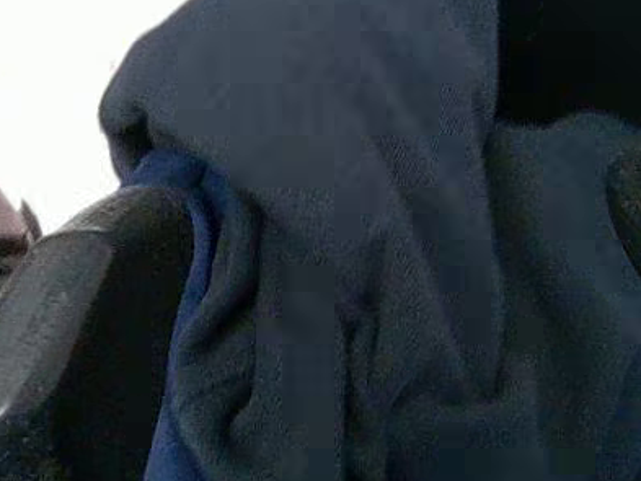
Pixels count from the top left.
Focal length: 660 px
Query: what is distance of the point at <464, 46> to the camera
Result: The camera is 18 cm from the point at <464, 46>.
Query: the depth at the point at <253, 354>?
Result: It's 15 cm away.
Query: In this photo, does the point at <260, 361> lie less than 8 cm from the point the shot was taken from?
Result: No.
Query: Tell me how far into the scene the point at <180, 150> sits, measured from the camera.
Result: Depth: 16 cm.
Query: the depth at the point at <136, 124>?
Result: 18 cm from the camera.
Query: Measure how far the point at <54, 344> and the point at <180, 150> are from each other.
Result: Approximately 11 cm.
